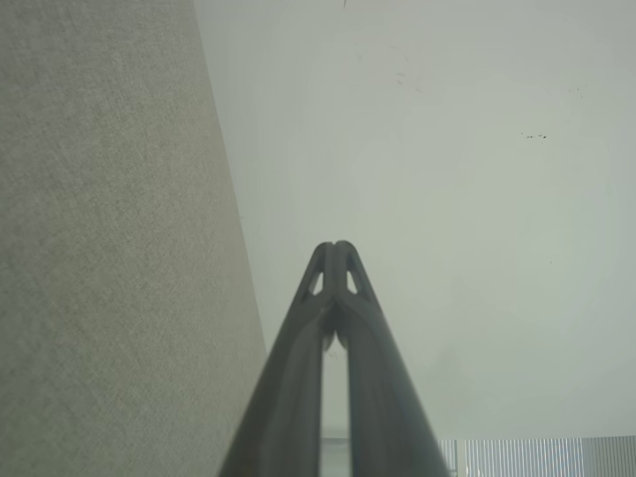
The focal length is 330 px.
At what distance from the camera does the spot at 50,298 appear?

Approximately 6.4 inches.

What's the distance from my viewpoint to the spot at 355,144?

Approximately 22.5 inches.

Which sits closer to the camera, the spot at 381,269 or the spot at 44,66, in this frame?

The spot at 44,66.

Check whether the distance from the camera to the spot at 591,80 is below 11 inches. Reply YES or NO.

NO.

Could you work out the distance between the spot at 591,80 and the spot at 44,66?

Approximately 26.8 inches.

